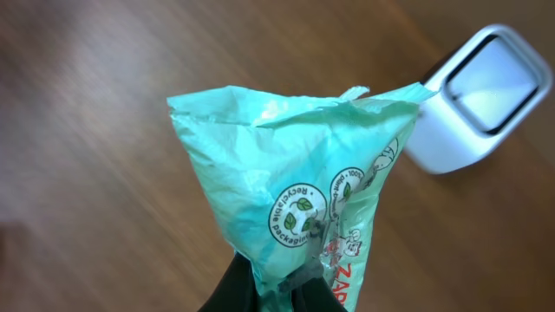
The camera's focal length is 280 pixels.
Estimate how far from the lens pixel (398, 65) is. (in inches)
It's about 13.5in away.
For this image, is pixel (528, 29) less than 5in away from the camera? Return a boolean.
false
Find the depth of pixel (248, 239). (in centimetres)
It's 7.1cm away.
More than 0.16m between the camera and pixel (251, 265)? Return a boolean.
false
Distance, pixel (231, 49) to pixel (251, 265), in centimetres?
I'd say 25.4cm.
